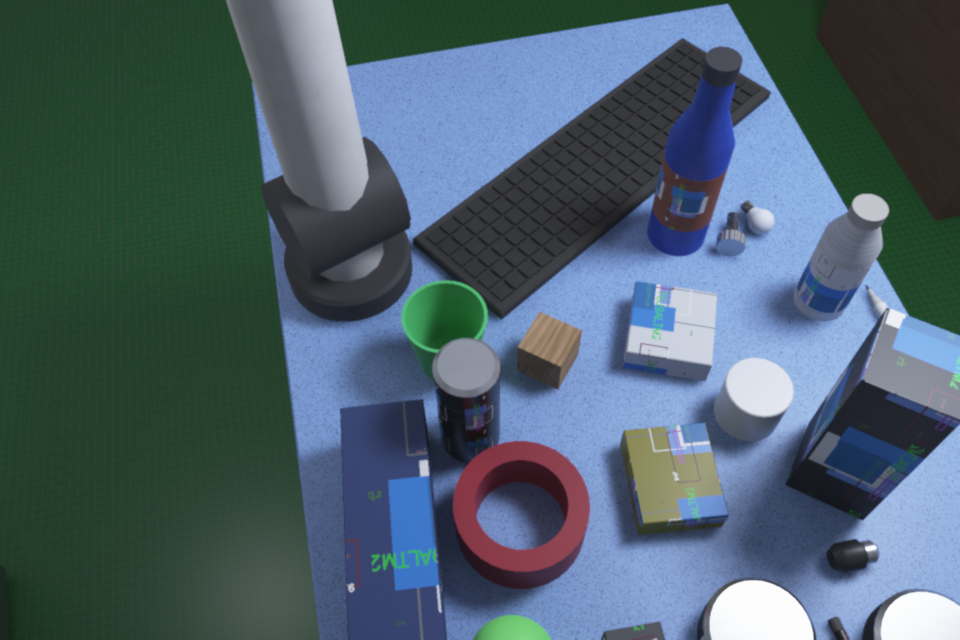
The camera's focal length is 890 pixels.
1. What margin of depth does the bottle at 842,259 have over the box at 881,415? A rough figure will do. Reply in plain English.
It's 15 centimetres farther away.
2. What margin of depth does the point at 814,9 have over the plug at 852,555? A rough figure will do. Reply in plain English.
It's 158 centimetres farther away.
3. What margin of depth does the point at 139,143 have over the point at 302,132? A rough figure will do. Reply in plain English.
It's 138 centimetres farther away.
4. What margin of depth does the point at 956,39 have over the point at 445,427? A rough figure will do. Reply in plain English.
It's 99 centimetres farther away.
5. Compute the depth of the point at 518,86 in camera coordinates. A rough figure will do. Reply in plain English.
Roughly 104 centimetres.
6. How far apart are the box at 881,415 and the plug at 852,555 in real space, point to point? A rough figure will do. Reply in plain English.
roughly 15 centimetres
